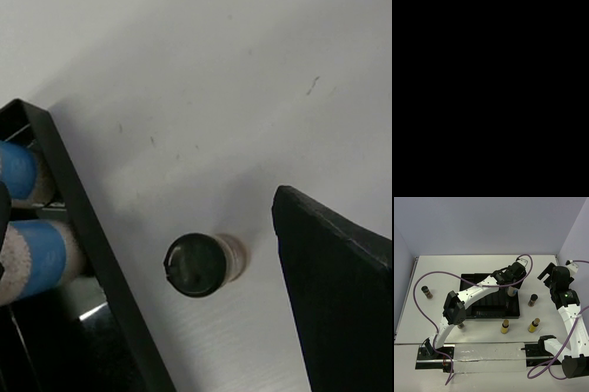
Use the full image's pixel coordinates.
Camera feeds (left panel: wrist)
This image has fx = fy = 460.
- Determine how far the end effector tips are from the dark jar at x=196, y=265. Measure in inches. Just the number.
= 6.6
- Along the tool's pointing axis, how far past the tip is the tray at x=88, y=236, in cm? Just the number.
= 11.2
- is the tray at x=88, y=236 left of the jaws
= yes
